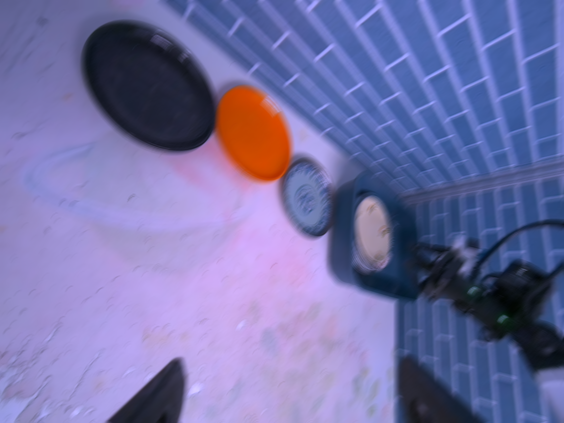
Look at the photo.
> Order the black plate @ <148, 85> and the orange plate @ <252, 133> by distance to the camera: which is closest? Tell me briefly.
Pretty sure it's the black plate.
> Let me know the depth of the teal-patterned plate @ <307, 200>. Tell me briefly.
I'd say 19.4 inches.
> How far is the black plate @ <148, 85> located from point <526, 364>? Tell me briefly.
About 26.1 inches.
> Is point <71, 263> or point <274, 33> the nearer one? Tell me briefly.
That would be point <71, 263>.
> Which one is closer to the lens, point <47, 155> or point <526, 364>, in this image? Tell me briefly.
It's point <47, 155>.
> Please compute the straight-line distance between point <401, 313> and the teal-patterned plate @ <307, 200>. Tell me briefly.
I get 20.8 inches.
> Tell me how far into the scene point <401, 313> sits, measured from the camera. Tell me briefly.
The depth is 28.8 inches.
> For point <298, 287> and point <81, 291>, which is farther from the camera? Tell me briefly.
My answer is point <298, 287>.
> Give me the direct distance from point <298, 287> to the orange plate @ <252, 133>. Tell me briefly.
Around 10.9 inches, point to point.
